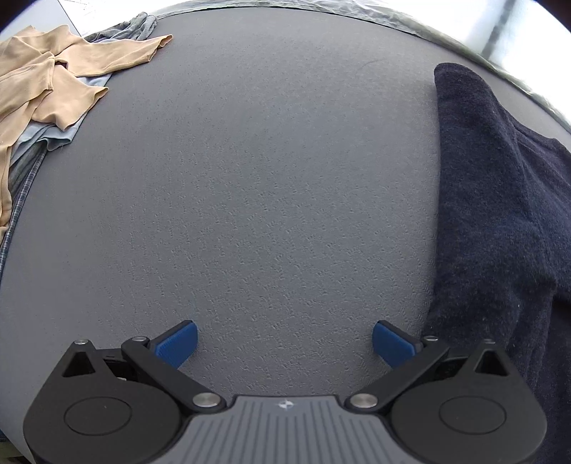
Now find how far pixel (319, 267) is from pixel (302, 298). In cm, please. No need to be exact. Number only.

2

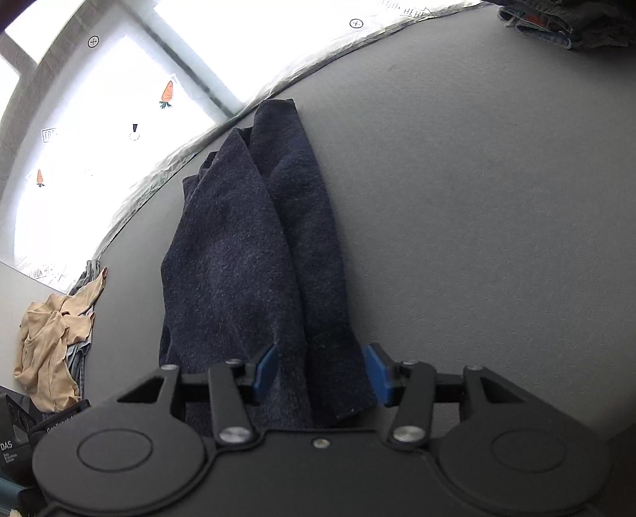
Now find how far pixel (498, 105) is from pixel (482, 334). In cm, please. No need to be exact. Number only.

27

